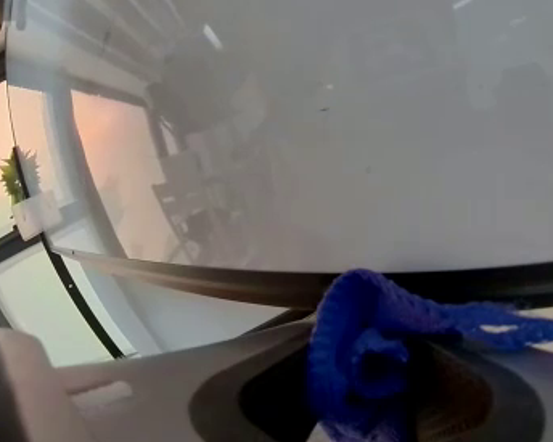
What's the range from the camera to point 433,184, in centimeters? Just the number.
6.5
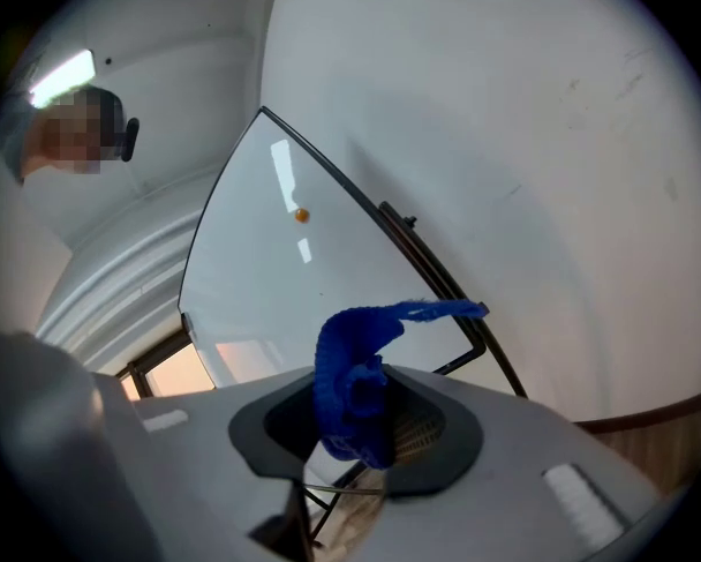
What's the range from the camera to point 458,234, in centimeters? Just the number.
26.4
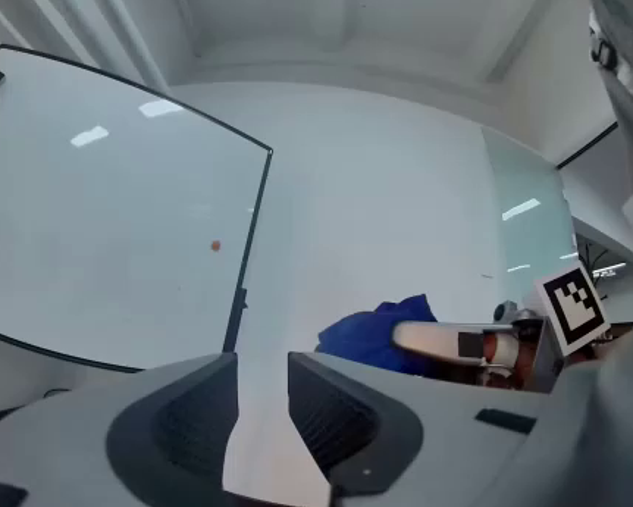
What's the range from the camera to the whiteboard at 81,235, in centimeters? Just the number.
39.5
